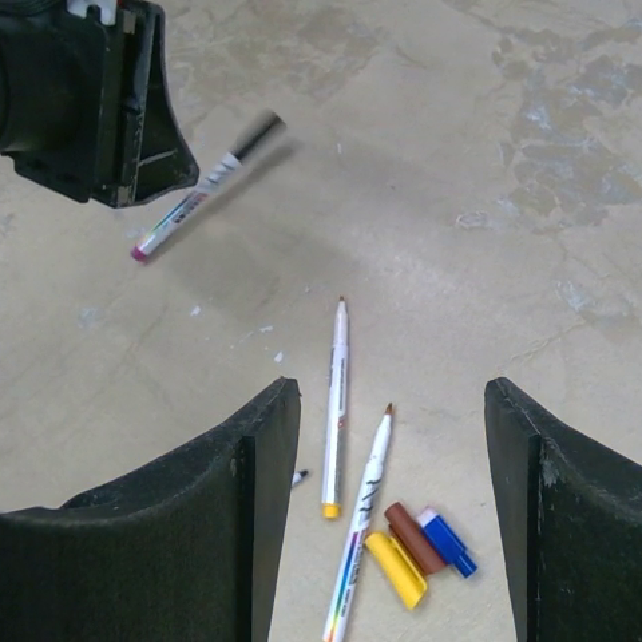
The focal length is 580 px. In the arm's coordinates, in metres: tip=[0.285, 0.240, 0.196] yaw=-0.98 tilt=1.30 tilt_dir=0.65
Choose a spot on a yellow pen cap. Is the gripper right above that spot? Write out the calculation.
Yellow pen cap: at (392, 555)
Spot straight below the gripper: (460, 486)
Offset right in the image ≈ -0.037 m
Offset up in the image ≈ -0.035 m
Image right, in the arm's axes = (cos(yaw), sin(yaw)) = (cos(-0.98), sin(-0.98)) = (0.557, -0.830)
Image up, in the arm's axes = (-sin(yaw), cos(yaw)) = (0.830, 0.557)
Move = offset right × image right + offset up × image up = -0.037 × (0.557, -0.830) + (-0.035) × (0.830, 0.557) = (-0.050, 0.011) m
New position = tip + move = (0.285, 0.240) + (-0.050, 0.011) = (0.235, 0.251) m
Distance to move = √((-0.050)² + 0.011²) = 0.051 m
Lined up (within 0.02 m)? 0.051 ≥ 0.02, so no
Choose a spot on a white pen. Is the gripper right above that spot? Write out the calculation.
White pen: at (337, 380)
Spot straight below the gripper: (460, 486)
Offset right in the image ≈ -0.070 m
Offset up in the image ≈ 0.063 m
Image right, in the arm's axes = (cos(yaw), sin(yaw)) = (cos(-0.98), sin(-0.98)) = (0.557, -0.830)
Image up, in the arm's axes = (-sin(yaw), cos(yaw)) = (0.830, 0.557)
Move = offset right × image right + offset up × image up = -0.070 × (0.557, -0.830) + 0.063 × (0.830, 0.557) = (0.013, 0.093) m
New position = tip + move = (0.285, 0.240) + (0.013, 0.093) = (0.298, 0.333) m
Distance to move = √(0.013² + 0.093²) = 0.094 m
Lined up (within 0.02 m)? 0.094 ≥ 0.02, so no
